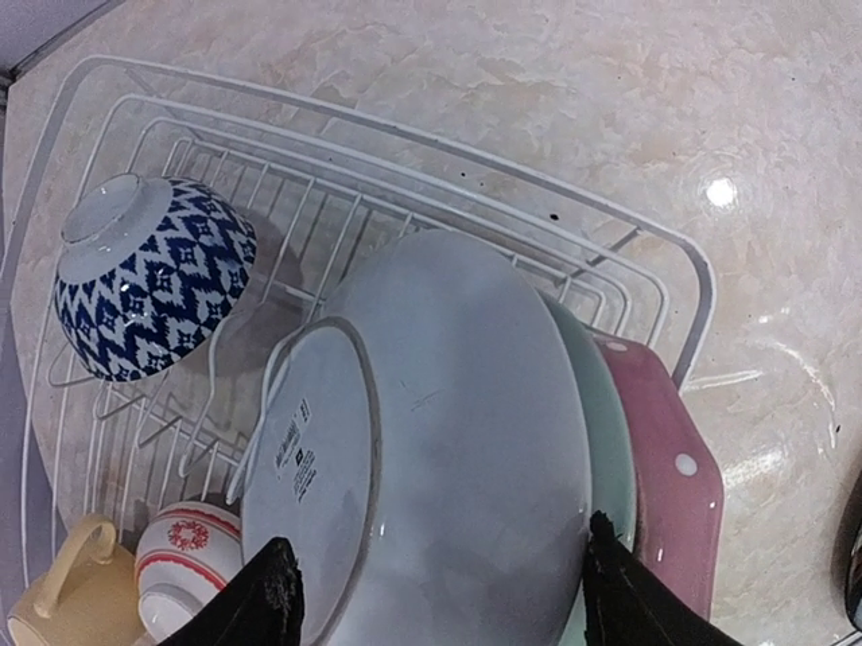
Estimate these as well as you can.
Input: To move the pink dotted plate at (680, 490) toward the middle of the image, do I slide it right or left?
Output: left
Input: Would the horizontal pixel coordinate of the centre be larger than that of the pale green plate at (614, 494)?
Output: no
